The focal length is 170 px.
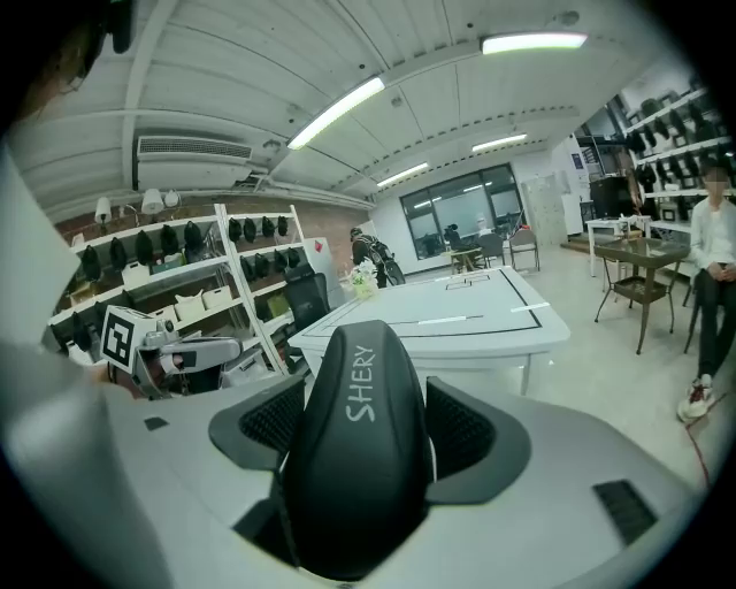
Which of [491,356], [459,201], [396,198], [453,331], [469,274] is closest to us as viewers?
[491,356]

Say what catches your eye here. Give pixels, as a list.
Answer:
- black oblong case (359,443)

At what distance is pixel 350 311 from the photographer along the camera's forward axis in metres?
0.778

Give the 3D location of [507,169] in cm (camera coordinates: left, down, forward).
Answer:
(-395.7, -348.9, 347.9)

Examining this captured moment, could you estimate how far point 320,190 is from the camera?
3119 mm

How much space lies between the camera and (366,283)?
0.861 metres

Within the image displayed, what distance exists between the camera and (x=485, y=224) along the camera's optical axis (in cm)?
409.5

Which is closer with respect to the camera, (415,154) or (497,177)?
(415,154)

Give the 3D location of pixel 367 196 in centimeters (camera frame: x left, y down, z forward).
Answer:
(2.9, -320.3, 530.3)

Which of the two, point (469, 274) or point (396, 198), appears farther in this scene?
point (396, 198)

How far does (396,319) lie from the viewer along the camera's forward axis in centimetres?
53.4

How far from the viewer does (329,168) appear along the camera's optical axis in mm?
3005

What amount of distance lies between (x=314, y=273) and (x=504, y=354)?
6.197ft

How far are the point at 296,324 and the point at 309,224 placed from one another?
2.323 meters

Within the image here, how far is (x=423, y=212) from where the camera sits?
507.0cm

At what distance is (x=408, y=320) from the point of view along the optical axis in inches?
19.72

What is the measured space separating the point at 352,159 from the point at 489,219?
411.0 centimetres

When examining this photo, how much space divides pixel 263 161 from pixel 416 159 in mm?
3357
